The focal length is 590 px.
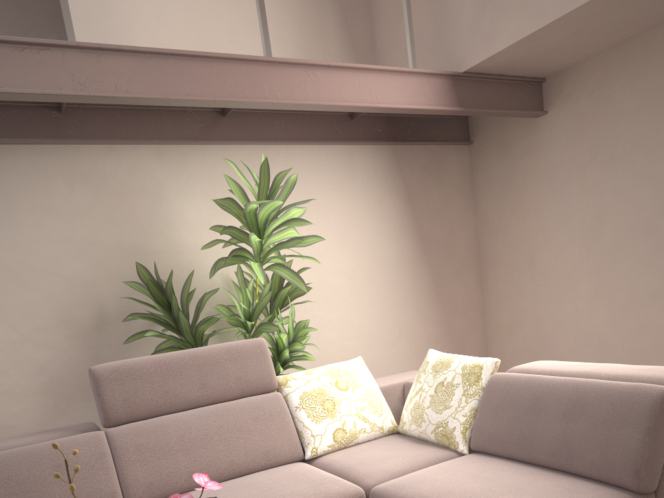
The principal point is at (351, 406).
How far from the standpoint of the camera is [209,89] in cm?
269

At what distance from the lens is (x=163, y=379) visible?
2.51m

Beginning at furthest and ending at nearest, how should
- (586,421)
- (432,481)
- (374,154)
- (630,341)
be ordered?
(374,154)
(630,341)
(432,481)
(586,421)

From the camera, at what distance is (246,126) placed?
349cm

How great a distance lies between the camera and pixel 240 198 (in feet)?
9.51

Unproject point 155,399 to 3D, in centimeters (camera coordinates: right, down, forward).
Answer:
(-83, -3, 248)

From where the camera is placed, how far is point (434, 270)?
432cm

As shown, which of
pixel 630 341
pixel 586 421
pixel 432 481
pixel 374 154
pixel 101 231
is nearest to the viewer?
pixel 586 421

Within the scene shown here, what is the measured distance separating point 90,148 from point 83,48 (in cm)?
75

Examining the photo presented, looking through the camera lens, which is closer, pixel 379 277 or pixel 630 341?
pixel 630 341

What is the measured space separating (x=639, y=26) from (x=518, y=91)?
753 mm

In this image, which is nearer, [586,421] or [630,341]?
[586,421]

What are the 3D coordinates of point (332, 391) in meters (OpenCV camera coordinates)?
(-0.09, -0.07, 2.78)

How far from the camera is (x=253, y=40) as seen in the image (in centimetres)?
357

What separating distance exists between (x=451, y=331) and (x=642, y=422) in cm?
269

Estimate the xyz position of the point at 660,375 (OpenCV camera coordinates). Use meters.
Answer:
(1.05, -0.10, 1.99)

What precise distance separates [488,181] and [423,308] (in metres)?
1.03

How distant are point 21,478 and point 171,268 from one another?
1616 millimetres

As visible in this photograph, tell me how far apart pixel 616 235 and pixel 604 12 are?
117cm

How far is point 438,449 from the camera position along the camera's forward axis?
254 cm

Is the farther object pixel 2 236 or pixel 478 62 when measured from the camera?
pixel 478 62

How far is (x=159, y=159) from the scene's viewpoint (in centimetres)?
328

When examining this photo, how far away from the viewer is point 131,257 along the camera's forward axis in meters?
3.26
